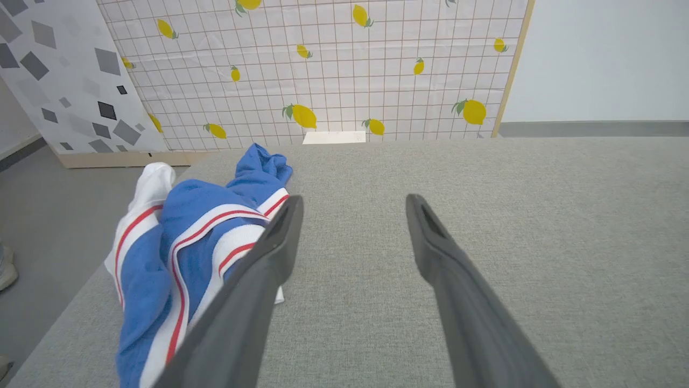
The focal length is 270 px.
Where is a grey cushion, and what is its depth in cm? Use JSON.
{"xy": [561, 209], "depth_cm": 28.2}
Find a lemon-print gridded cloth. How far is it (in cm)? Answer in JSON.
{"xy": [395, 63], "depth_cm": 76.1}
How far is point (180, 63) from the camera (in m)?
0.790
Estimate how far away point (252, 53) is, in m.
0.763
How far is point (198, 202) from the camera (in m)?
0.227
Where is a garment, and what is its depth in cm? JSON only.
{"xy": [192, 225], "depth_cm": 21.9}
